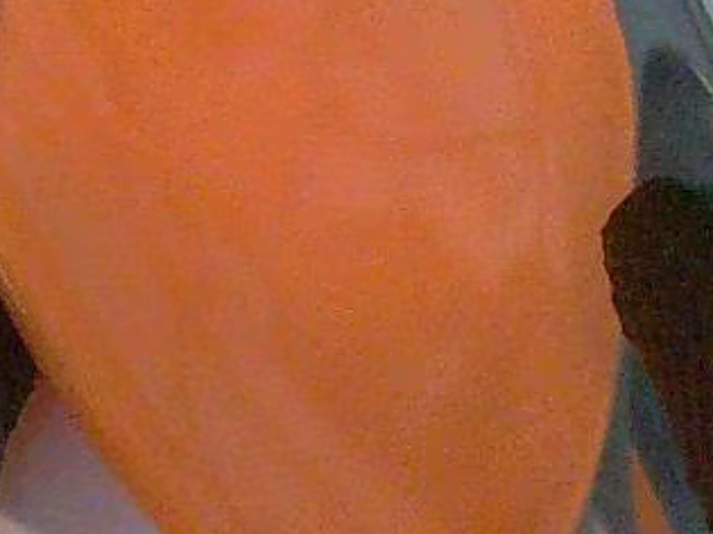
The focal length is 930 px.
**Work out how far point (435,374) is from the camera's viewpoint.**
I'd say 6.1 inches.

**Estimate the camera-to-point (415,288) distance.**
It's roughly 6.3 inches from the lens.

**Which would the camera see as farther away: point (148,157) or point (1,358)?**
That would be point (148,157).

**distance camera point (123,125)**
Approximately 4.3 inches.

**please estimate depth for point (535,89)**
I'd say 8.9 inches.

